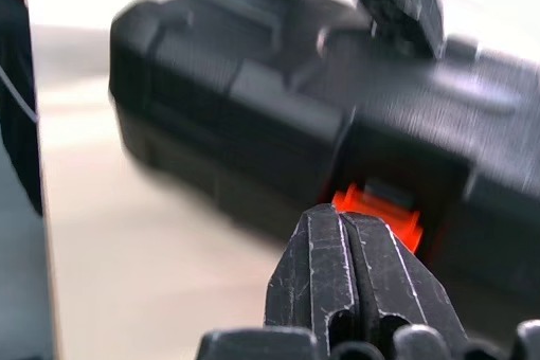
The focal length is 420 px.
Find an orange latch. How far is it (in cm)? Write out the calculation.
Pixel: (402, 220)
Endpoints: (341, 191), (421, 235)
Apparent size = sqrt((421 - 341)^2 + (235 - 191)^2) = 91 px
Actual size ≈ 2.8 cm
Depth = focal length * actual size / apparent size = 420 * 2.8 / 91 = 12.9 cm
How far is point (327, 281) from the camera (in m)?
0.06
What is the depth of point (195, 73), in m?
0.13
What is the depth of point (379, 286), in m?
0.06
